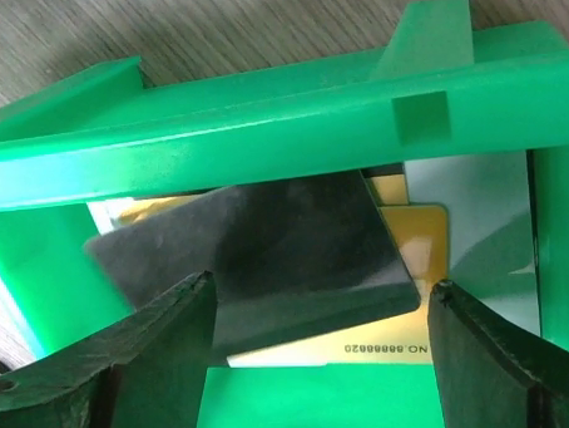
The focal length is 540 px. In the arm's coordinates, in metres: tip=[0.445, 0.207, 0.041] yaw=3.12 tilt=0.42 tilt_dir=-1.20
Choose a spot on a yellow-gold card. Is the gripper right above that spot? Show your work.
Yellow-gold card: pixel (390, 340)
Going straight down, the gripper lands at: (321, 282)
Gap right in the image ≈ 0.020 m
Gap up in the image ≈ -0.021 m
Image right, in the arm's axes = (cos(yaw), sin(yaw)) = (cos(3.12), sin(3.12)) = (-1.000, 0.022)
Image up, in the arm's axes = (-sin(yaw), cos(yaw)) = (-0.022, -1.000)
Move = gap right * image right + gap up * image up = 0.020 * (-1.000, 0.022) + (-0.021) * (-0.022, -1.000) = (-0.020, 0.021) m
Goal = tip + move = (0.445, 0.207) + (-0.020, 0.021) = (0.425, 0.228) m
Distance to move = sqrt((-0.020)^2 + 0.021^2) = 0.029 m
Lined up (within 0.02 m)? 0.029 >= 0.02, so no
